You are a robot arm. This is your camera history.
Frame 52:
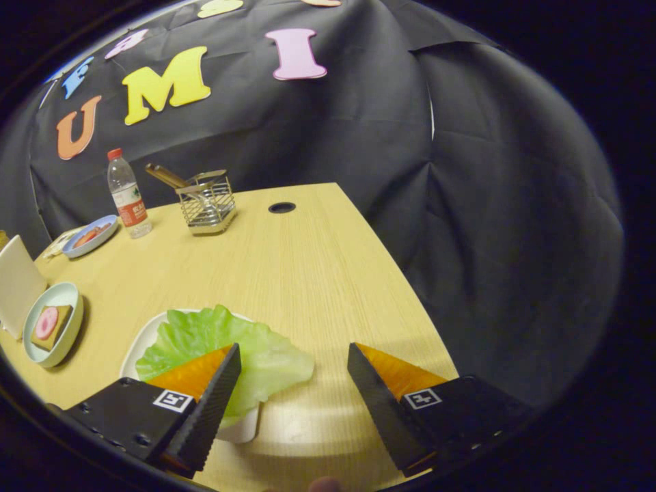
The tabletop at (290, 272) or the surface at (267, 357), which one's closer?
The surface at (267, 357).
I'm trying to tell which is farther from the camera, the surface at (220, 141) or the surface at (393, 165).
The surface at (393, 165).
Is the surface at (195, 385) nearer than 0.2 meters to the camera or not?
Yep.
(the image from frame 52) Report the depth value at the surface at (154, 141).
0.487 meters.
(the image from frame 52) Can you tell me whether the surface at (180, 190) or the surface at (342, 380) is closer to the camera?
The surface at (342, 380).
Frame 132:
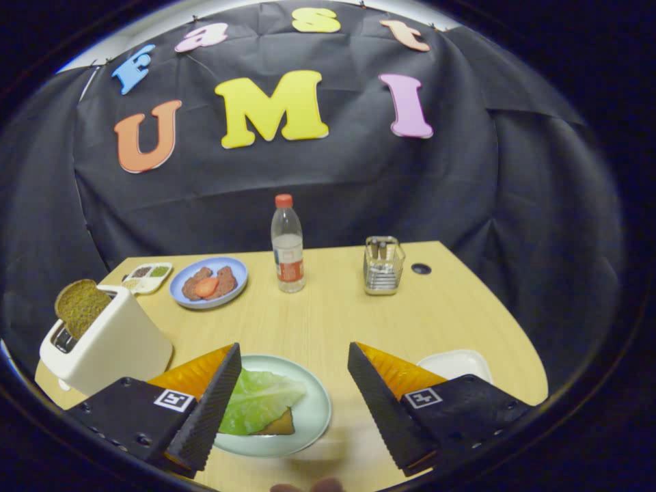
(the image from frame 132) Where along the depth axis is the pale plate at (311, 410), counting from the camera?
0.209 meters.
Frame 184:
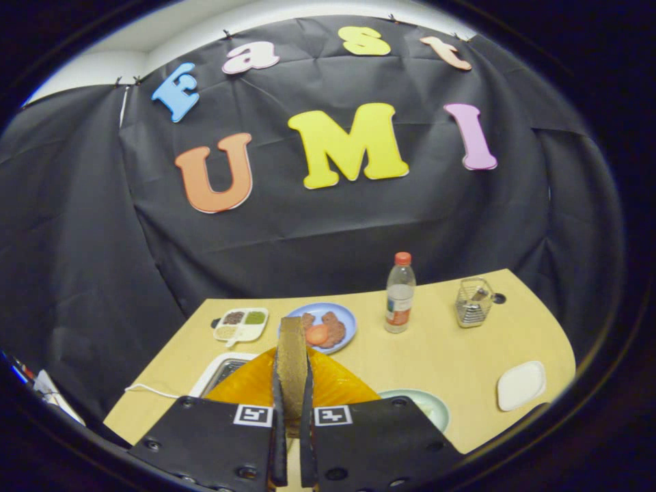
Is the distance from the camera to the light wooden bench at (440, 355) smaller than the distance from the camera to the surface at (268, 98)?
Yep.
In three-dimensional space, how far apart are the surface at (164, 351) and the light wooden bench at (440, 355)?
0.748 meters.
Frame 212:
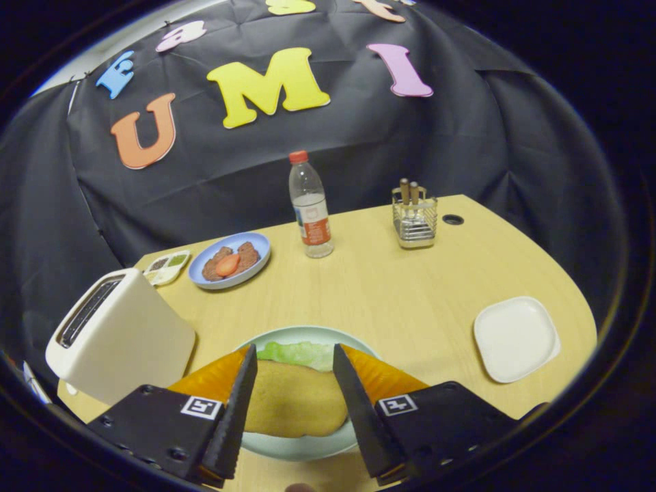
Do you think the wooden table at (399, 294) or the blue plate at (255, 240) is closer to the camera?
The wooden table.
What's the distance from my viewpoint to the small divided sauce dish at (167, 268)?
0.488 meters.
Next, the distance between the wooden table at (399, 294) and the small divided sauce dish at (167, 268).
0.578 meters.
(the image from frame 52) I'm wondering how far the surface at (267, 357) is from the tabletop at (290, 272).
0.142 meters.
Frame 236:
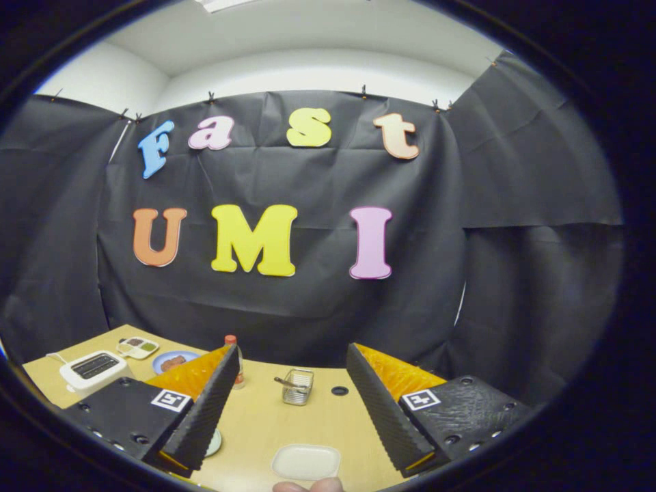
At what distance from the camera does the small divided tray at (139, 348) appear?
0.520 meters.
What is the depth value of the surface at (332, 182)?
0.858 meters.
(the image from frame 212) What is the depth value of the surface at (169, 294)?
0.402 meters.
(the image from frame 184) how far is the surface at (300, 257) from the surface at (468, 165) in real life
0.755 meters.
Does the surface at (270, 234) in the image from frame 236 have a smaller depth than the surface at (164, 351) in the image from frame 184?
Nope.
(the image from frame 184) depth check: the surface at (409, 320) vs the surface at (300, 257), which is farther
The surface at (300, 257).
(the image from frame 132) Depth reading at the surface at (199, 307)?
0.396 meters.
